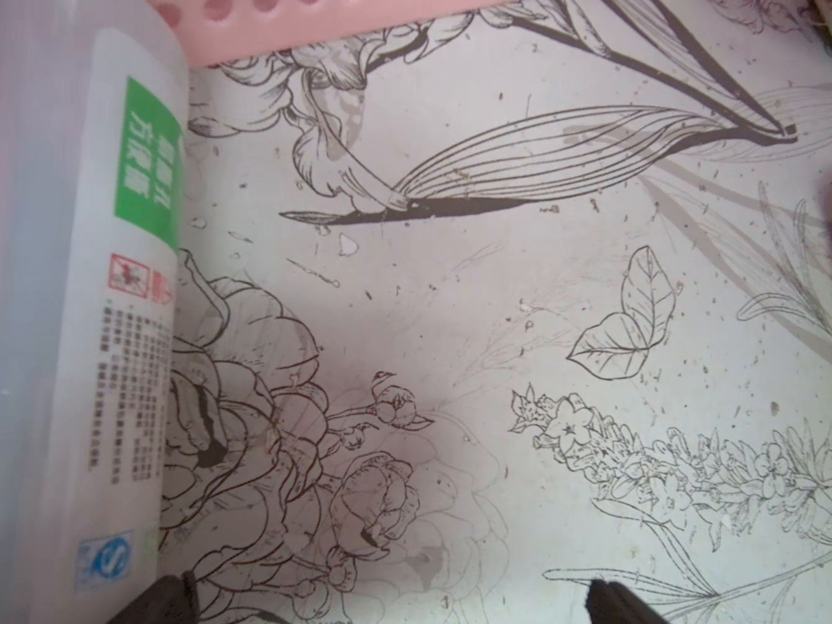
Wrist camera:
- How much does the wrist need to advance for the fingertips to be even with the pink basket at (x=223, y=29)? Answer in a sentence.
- The forward offset of the pink basket at (x=223, y=29) from the gripper's fingertips along the gripper's pointing direction is 9.9 centimetres.
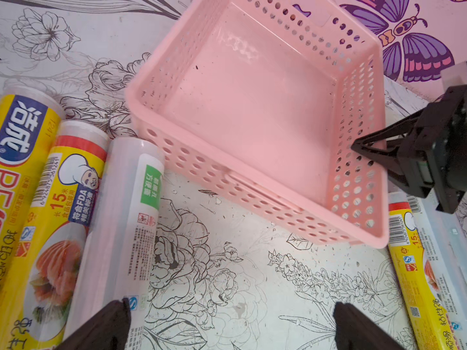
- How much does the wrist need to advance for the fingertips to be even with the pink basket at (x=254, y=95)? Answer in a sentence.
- The forward offset of the pink basket at (x=254, y=95) from the gripper's fingertips along the gripper's pointing direction is 27.2 centimetres.
